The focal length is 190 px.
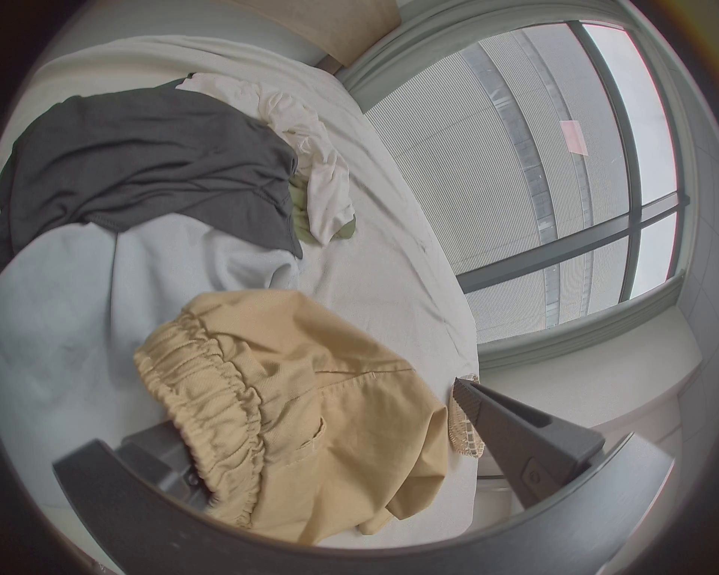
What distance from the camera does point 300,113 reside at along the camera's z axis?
0.220 meters

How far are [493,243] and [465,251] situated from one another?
0.206m

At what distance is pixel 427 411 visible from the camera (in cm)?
14.3

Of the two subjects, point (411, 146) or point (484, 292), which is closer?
point (411, 146)

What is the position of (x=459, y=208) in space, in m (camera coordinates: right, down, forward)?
(0.651, -0.512, 1.113)

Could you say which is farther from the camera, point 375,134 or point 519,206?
point 519,206

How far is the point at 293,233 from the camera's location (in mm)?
223

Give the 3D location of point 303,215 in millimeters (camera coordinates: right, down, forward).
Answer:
(-77, -100, 253)

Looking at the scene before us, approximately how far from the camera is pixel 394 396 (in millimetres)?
154

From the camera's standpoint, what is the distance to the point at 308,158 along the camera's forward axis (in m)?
0.235

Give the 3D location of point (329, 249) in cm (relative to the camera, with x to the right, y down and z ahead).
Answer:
(-4.6, -6.1, 30.0)

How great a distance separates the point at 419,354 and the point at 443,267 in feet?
2.230

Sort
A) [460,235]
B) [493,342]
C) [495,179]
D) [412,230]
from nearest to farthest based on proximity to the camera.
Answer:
[412,230] < [495,179] < [460,235] < [493,342]

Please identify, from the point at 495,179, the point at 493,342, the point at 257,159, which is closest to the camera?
the point at 257,159

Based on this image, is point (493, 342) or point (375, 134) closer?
point (375, 134)

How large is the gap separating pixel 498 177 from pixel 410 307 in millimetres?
1105

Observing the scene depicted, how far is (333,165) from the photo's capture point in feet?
0.883

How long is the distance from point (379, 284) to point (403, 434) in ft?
0.920

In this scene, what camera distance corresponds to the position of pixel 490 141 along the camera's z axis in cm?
80.2

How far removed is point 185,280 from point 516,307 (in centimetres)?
183.5

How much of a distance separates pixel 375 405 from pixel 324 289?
16.4cm

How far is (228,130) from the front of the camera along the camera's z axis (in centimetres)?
13.5

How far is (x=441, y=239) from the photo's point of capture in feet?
4.208
